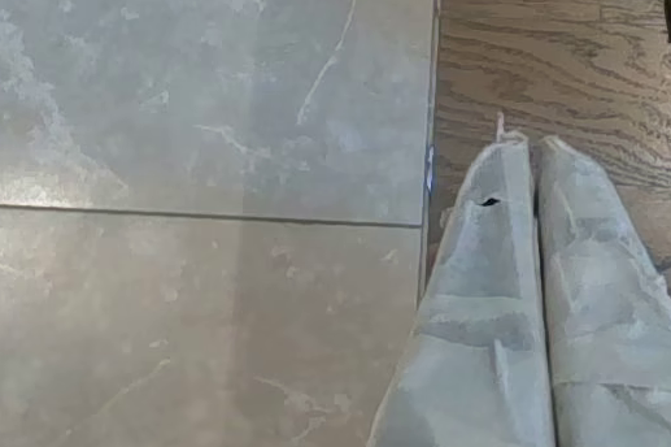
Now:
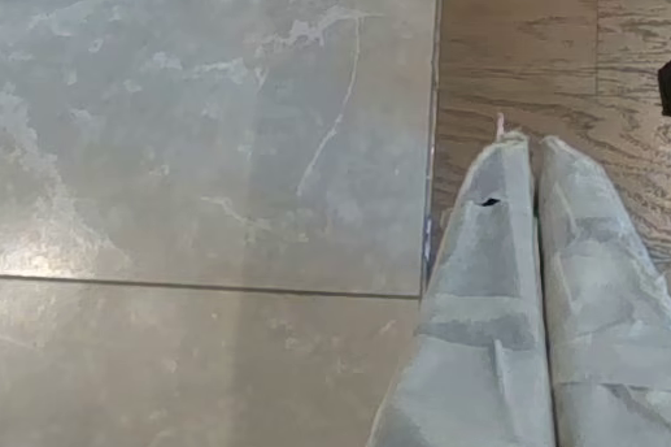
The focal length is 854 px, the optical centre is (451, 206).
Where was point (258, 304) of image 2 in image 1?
[259, 233]
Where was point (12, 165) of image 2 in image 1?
[8, 94]
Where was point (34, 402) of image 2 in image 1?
[35, 331]
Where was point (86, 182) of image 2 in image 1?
[83, 111]
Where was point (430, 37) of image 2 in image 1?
out of view
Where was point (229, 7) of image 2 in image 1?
out of view
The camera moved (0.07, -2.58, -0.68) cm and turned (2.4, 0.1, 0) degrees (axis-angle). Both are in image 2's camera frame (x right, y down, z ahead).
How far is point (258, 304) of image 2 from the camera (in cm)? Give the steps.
Match in image 1: (259, 233)
Lens distortion: small
With the camera's turn undone = (259, 233) rotated by (-2.4, -0.1, 0) degrees = (257, 269)
Parallax in y = 269 - 304 = -35 px
Pixels from centre = 269 - 206 = 63 px
Depth = (focal length * move down - pixels from centre * move ahead) / parallax = (854 * (-2.58) - 63 * (-0.68)) / (-35) = (-2203.32 - (-42.84)) / (-35) = -2160.48 / (-35) = 61.7 cm
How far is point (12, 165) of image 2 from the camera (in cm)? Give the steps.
Match in image 1: (8, 94)
Lens distortion: small
With the camera's turn undone = (8, 94) rotated by (-2.4, -0.1, 0) degrees = (8, 130)
Parallax in y = 130 - 165 = -35 px
Pixels from centre = 130 - 206 = -76 px
Depth = (focal length * move down - pixels from centre * move ahead) / parallax = (854 * (-2.58) - (-76) * (-0.68)) / (-35) = (-2203.32 - 51.68) / (-35) = -2255 / (-35) = 64.4 cm
